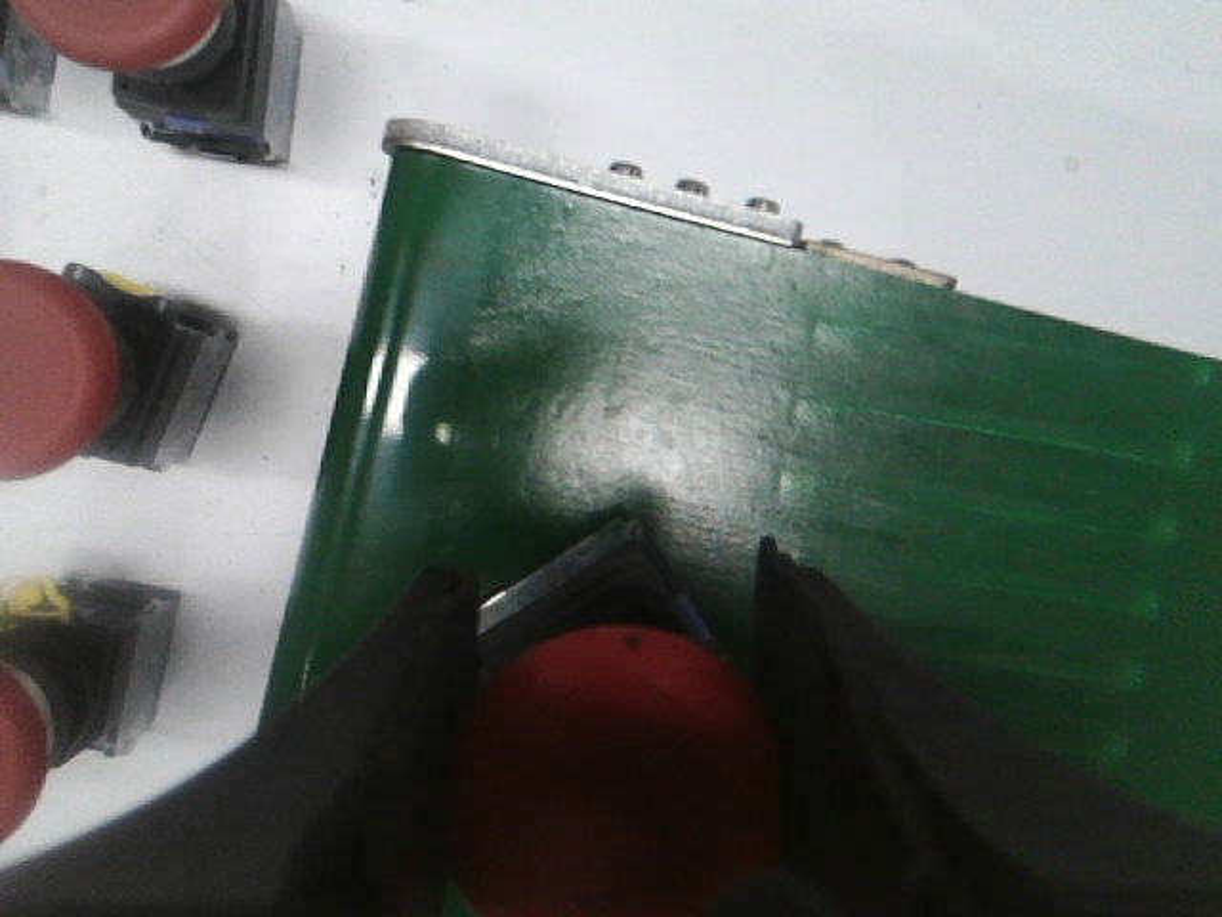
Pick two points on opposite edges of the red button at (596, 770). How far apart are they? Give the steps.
Physical size: about 3.8 cm
Edge pixels: (455, 770), (776, 770)
Size in pixels = 776 - 455 = 321 px
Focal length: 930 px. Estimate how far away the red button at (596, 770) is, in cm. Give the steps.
Depth = focal length * physical size / size in pixels = 930 * 3.8 / 321 = 11.0 cm
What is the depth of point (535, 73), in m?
0.25
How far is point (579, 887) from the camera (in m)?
0.10
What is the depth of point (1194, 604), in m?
0.19
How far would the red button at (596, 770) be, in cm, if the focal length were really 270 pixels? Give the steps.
Depth = focal length * physical size / size in pixels = 270 * 3.8 / 321 = 3.2 cm
